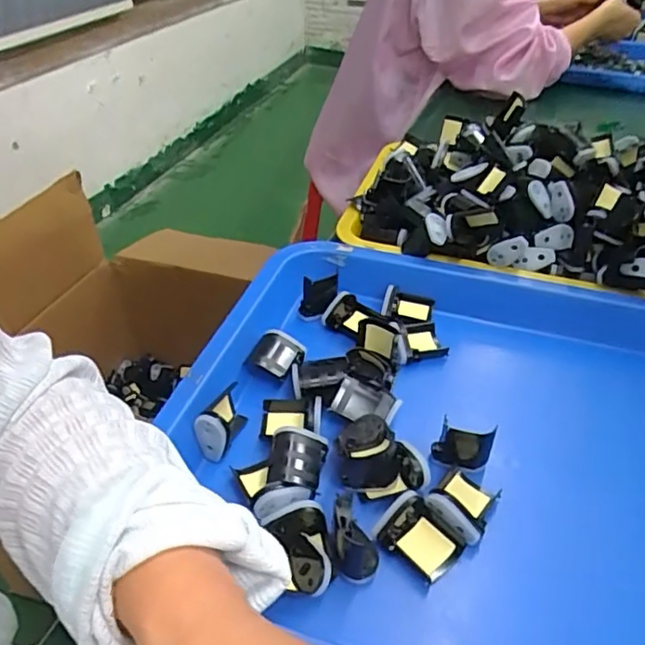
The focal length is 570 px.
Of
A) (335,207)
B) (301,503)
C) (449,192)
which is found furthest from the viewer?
(335,207)

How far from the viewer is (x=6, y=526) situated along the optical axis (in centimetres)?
27.7

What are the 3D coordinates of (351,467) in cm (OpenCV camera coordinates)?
(1.8, 9.1, 36.1)

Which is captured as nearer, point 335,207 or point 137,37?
point 335,207

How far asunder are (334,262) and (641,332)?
256 mm

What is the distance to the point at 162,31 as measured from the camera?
223.8 centimetres

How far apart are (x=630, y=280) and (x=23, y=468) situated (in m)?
0.450

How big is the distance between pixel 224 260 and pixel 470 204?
824 mm

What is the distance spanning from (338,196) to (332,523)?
102.0cm

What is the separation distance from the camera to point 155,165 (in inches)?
91.78

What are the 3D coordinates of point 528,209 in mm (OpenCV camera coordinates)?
(188, -103, 523)

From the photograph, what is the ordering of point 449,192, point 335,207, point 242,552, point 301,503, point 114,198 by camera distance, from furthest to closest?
point 114,198 > point 335,207 > point 449,192 > point 301,503 > point 242,552

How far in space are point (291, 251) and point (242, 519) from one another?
0.293 m

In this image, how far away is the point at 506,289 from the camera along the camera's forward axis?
0.476 metres

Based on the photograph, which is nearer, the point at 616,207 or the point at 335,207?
the point at 616,207

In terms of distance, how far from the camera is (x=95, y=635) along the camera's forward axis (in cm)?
21.3

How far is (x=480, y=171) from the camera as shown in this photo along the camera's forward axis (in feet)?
1.732

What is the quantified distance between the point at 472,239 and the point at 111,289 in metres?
0.894

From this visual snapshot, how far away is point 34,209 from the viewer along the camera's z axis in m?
1.001

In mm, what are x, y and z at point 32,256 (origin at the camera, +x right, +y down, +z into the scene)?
(-509, -115, 1008)

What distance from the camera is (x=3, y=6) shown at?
1592mm

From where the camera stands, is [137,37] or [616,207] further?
[137,37]

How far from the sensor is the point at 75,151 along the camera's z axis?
198.4 cm
